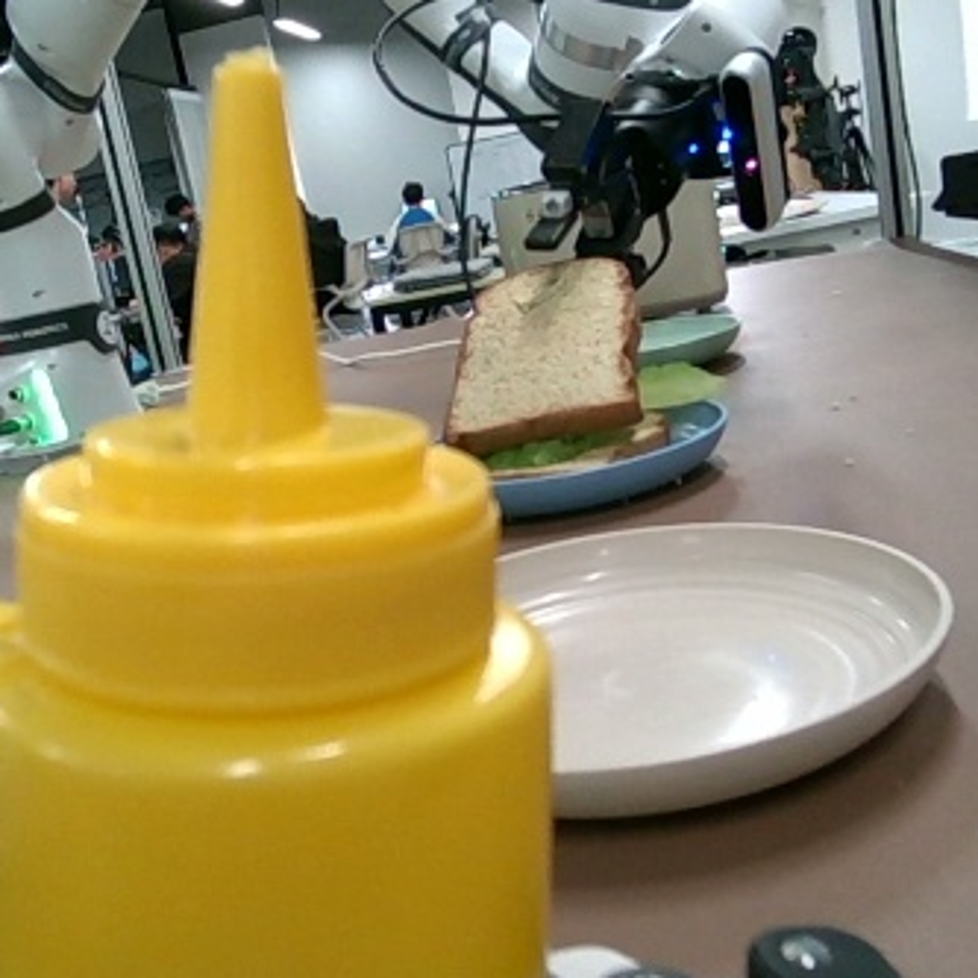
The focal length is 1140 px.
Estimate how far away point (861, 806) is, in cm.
28.9
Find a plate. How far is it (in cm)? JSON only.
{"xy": [729, 656], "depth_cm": 38.1}
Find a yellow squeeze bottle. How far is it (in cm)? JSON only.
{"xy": [259, 723], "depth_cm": 7.9}
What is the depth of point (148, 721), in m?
0.079
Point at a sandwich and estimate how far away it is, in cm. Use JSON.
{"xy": [547, 395], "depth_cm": 66.7}
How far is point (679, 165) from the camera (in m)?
0.766
